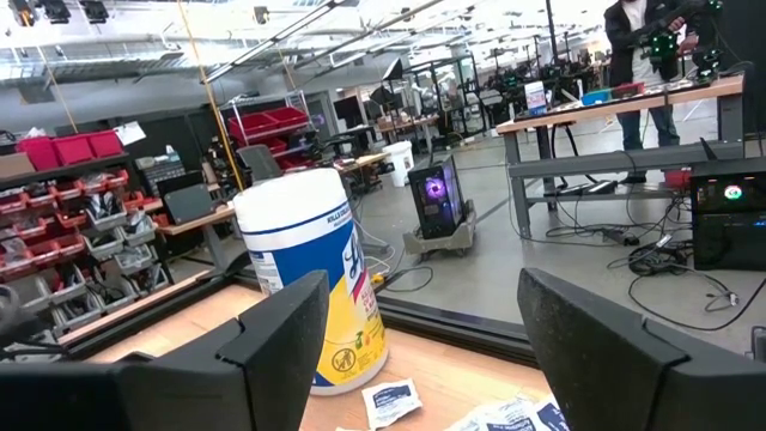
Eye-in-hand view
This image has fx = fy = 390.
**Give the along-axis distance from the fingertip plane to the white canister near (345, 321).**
Roughly 8.7 inches ahead of the tips.

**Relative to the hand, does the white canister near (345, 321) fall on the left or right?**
Left, I think.

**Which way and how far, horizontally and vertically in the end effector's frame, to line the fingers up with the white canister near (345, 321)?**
The gripper should go 1.9 inches to the left and 6.7 inches down.

